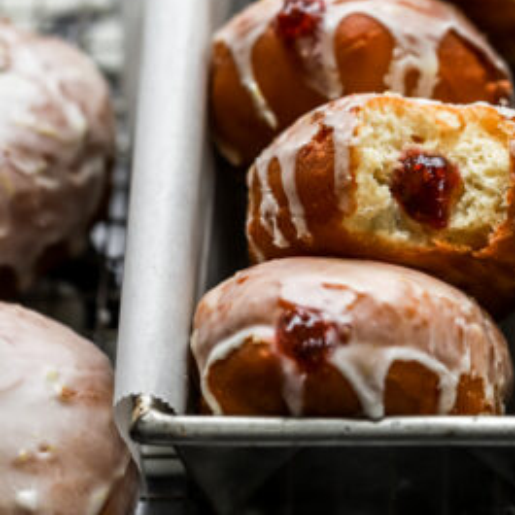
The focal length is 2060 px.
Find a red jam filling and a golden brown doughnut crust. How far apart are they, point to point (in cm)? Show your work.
Red jam filling: at (424, 187), depth ≈ 52.6 cm
Golden brown doughnut crust: at (344, 344), depth ≈ 50.2 cm
Gap in the image plane ≈ 4.2 cm
Depth gap = 52.6 - 50.2 = 2.4 cm
Distance = sqrt(gap in the image plane^2 + depth gap^2) = sqrt(4.2^2 + 2.4^2) = 4.8 cm
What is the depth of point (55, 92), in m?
0.629
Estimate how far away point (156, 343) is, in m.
0.529
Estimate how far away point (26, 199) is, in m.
0.603
